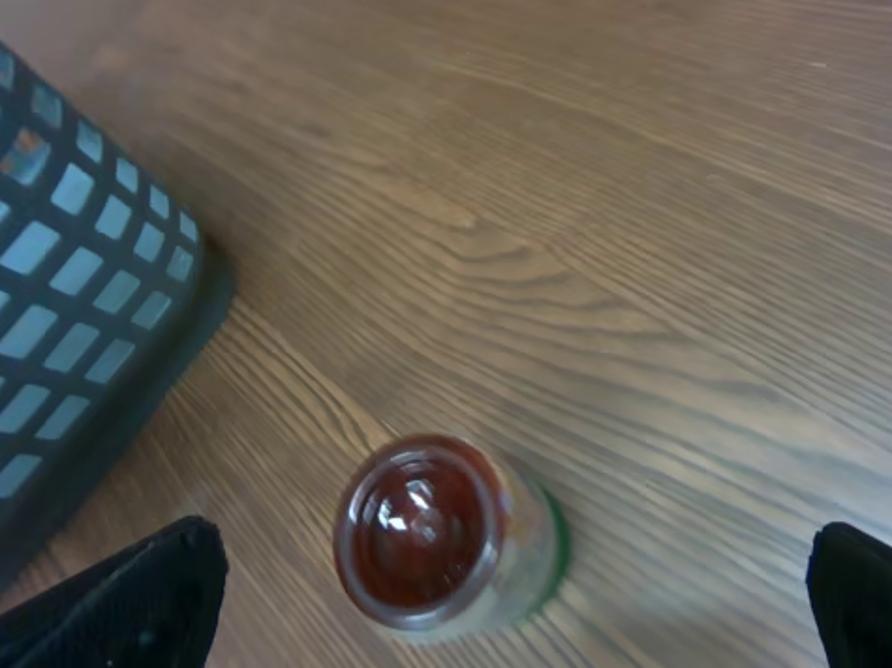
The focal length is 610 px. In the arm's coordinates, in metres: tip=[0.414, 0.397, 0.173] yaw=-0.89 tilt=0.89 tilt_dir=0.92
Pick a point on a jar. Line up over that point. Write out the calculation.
Jar: pixel (447, 526)
Where the gripper would land: (643, 584)
Gap right in the image ~ -0.051 m
Gap up in the image ~ 0.015 m
Image right, in the arm's axes = (cos(yaw), sin(yaw)) = (cos(-0.89), sin(-0.89)) = (0.629, -0.777)
Image up, in the arm's axes = (-sin(yaw), cos(yaw)) = (0.777, 0.629)
Move = gap right * image right + gap up * image up = -0.051 * (0.629, -0.777) + 0.015 * (0.777, 0.629) = (-0.020, 0.049) m
Goal = tip + move = (0.414, 0.397) + (-0.020, 0.049) = (0.394, 0.446) m
Length of the move = sqrt((-0.020)**2 + 0.049**2) = 0.053 m
Lined up before the move (within 0.02 m)? 0.053 >= 0.02, so no
